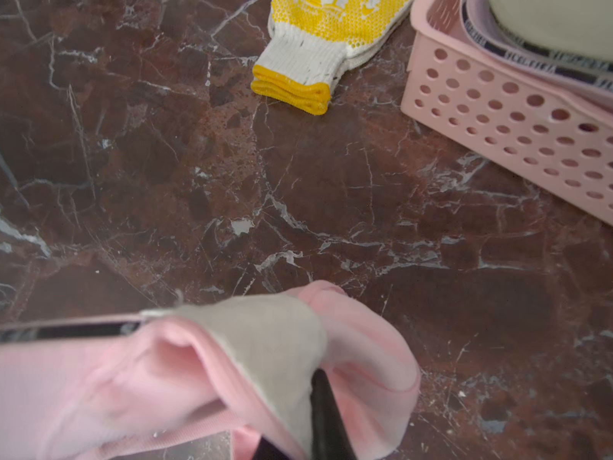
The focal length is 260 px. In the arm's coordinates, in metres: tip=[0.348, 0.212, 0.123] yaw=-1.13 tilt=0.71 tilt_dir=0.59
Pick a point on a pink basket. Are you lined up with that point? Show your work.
Pink basket: pixel (598, 160)
Going straight down, the gripper lands at: (322, 336)
Offset right in the image ~ 0.171 m
Offset up in the image ~ 0.105 m
Image right, in the arm's axes = (cos(yaw), sin(yaw)) = (cos(-1.13), sin(-1.13)) = (0.427, -0.904)
Image up, in the arm's axes = (-sin(yaw), cos(yaw)) = (0.904, 0.427)
Move = offset right * image right + offset up * image up = 0.171 * (0.427, -0.904) + 0.105 * (0.904, 0.427) = (0.168, -0.110) m
Goal = tip + move = (0.348, 0.212) + (0.168, -0.110) = (0.516, 0.102) m
Distance to move = sqrt(0.168**2 + (-0.110)**2) = 0.201 m
Lined up (within 0.02 m)? 0.201 >= 0.02, so no
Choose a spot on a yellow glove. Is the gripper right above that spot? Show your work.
Yellow glove: pixel (327, 35)
Going straight down, the gripper lands at: (322, 336)
Offset right in the image ~ 0.008 m
Offset up in the image ~ 0.249 m
Image right, in the arm's axes = (cos(yaw), sin(yaw)) = (cos(-1.13), sin(-1.13)) = (0.427, -0.904)
Image up, in the arm's axes = (-sin(yaw), cos(yaw)) = (0.904, 0.427)
Move = offset right * image right + offset up * image up = 0.008 * (0.427, -0.904) + 0.249 * (0.904, 0.427) = (0.229, 0.099) m
Goal = tip + move = (0.348, 0.212) + (0.229, 0.099) = (0.577, 0.311) m
Distance to move = sqrt(0.229**2 + 0.099**2) = 0.249 m
Lined up (within 0.02 m)? 0.249 >= 0.02, so no
